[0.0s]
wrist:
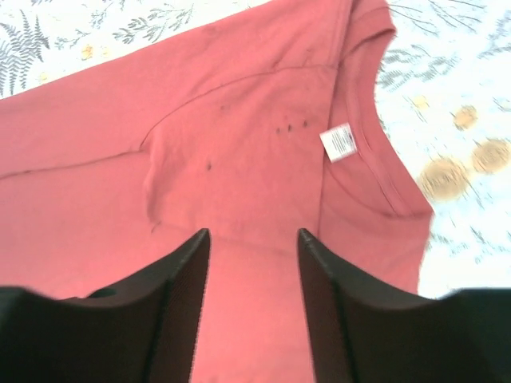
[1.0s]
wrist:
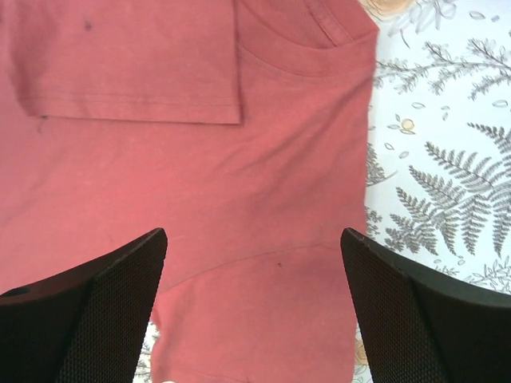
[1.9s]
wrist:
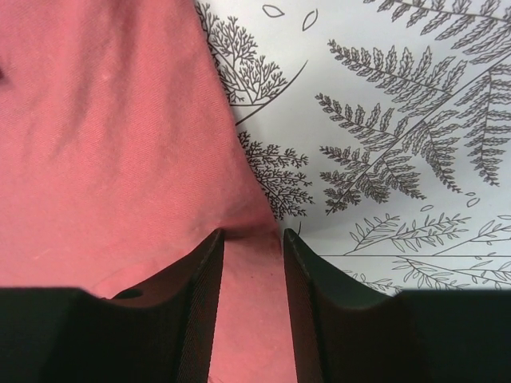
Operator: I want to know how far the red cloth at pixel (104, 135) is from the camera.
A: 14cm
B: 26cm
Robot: A
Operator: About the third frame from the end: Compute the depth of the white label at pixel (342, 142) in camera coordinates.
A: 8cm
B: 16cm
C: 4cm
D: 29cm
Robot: D
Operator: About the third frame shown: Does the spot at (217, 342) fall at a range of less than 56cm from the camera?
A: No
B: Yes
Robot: B
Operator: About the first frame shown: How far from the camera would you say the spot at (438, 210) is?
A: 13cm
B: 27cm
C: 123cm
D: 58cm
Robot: B
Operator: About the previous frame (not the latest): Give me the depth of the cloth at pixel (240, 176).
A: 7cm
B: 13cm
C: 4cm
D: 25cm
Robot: D
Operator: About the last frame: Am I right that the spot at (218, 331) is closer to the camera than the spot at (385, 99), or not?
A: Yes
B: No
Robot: B
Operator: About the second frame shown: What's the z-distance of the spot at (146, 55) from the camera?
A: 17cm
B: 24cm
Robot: B
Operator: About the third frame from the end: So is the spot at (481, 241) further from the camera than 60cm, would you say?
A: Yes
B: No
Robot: B
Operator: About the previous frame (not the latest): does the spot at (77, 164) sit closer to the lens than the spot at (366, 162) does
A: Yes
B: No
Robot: B
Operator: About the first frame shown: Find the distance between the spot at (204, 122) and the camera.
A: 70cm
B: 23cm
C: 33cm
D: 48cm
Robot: C
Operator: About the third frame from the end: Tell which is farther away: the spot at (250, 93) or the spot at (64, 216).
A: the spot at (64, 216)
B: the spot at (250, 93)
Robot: A
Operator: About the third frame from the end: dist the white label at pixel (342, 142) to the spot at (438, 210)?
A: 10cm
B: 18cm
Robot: A
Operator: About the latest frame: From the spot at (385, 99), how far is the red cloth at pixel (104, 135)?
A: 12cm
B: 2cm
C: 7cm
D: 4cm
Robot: A
